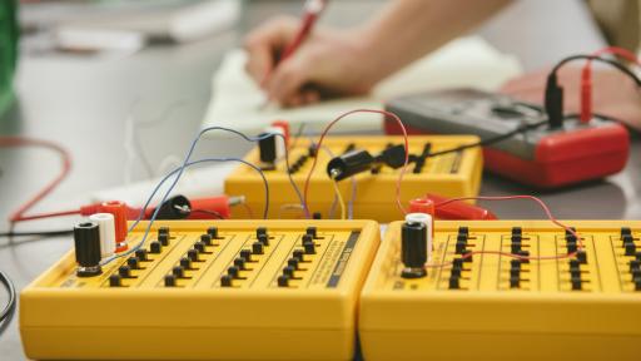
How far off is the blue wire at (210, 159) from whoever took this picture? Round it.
69 centimeters
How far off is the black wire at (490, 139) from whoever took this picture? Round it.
83 centimeters
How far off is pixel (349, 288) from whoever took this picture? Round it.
58 centimeters
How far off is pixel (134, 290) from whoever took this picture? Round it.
59 centimeters
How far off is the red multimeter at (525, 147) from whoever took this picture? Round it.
81 centimeters
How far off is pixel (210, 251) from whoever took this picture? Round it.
64 centimeters
